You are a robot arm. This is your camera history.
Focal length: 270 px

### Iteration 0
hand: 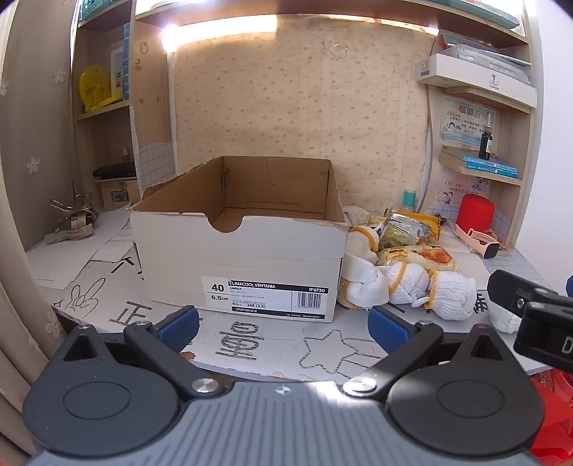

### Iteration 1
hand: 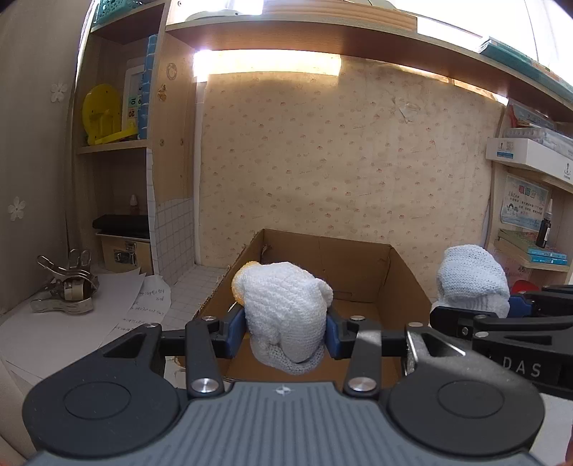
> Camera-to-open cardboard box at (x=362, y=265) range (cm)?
44.8
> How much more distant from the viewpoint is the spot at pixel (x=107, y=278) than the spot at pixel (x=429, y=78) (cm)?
8.9
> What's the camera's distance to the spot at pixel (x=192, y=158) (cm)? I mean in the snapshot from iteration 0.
60.1
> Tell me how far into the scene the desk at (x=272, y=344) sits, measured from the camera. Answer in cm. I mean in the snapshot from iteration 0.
26.0
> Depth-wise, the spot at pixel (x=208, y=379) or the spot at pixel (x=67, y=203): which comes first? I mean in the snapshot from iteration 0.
spot at pixel (x=208, y=379)
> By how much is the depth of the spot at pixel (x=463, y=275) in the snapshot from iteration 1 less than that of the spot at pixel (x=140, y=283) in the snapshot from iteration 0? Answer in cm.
19.4
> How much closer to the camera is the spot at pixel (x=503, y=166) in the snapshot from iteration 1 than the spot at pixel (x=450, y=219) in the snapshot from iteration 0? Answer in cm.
17.0
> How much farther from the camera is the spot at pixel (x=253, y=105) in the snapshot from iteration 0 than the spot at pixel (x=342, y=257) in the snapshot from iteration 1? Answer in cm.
7.4
